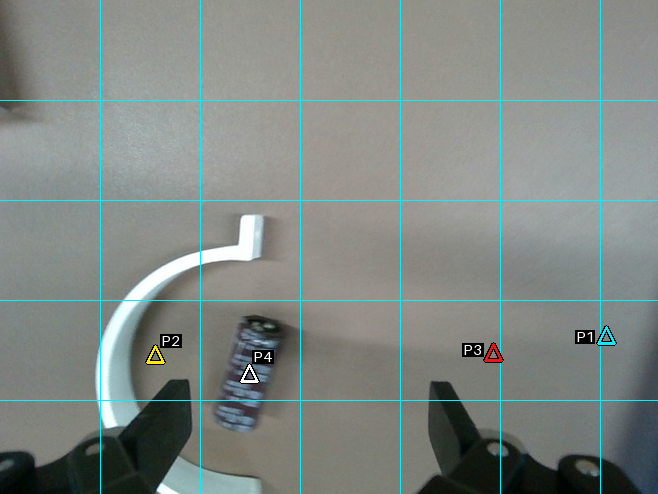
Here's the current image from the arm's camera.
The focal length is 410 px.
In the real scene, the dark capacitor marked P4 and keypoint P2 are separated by 71mm, point to point.
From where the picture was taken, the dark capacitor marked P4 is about 228mm away.
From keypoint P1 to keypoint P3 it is 73mm.
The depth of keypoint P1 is 253mm.
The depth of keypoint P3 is 254mm.
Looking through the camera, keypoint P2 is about 256mm away.
